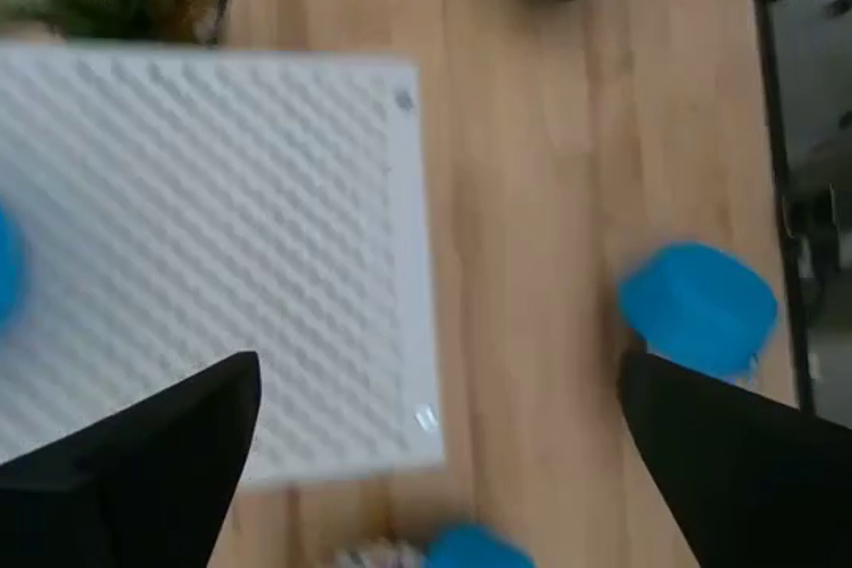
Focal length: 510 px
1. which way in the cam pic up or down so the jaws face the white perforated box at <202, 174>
up
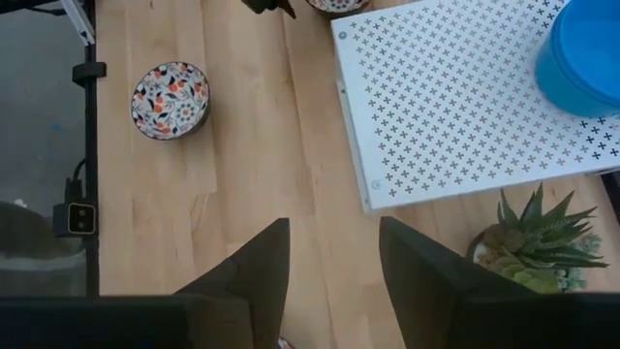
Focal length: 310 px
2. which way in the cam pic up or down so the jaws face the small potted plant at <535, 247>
down
